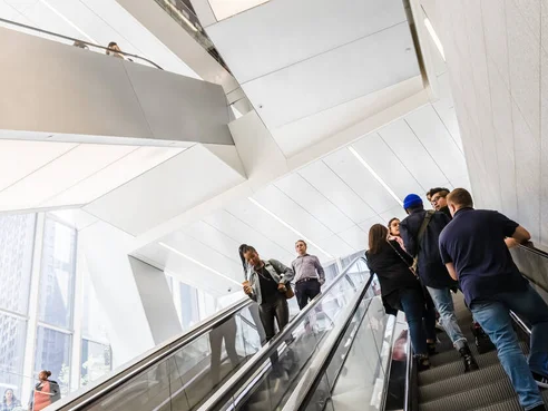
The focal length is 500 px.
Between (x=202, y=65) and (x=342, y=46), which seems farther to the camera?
(x=202, y=65)

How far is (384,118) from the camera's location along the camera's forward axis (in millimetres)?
10191

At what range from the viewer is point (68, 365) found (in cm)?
1349

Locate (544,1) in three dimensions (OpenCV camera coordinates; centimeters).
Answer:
(124, -93, 233)

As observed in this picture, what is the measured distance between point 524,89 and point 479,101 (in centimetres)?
179

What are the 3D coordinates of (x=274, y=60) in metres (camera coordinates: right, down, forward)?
(0.01, -2.27, 7.86)

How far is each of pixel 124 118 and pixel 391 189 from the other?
6910mm

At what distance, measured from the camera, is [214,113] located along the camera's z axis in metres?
11.8

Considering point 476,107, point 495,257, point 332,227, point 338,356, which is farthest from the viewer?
point 332,227

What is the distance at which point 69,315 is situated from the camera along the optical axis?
1434cm

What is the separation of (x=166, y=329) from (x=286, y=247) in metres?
4.08

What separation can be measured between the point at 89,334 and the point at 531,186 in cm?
1453

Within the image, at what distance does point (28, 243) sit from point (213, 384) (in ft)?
33.2

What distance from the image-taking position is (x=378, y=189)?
1236 cm

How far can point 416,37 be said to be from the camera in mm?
8664

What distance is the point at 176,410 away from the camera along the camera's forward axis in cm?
492

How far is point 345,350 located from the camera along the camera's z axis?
4321 mm

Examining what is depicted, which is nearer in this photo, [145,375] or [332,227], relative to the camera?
[145,375]

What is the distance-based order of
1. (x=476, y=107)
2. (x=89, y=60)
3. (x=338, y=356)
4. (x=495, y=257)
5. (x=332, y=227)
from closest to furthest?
(x=495, y=257), (x=338, y=356), (x=476, y=107), (x=89, y=60), (x=332, y=227)

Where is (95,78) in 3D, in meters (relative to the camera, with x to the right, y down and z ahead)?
(-2.77, -1.96, 7.70)

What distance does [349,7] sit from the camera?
7.06 metres

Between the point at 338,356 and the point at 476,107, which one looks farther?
the point at 476,107

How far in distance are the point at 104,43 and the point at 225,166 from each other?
465cm
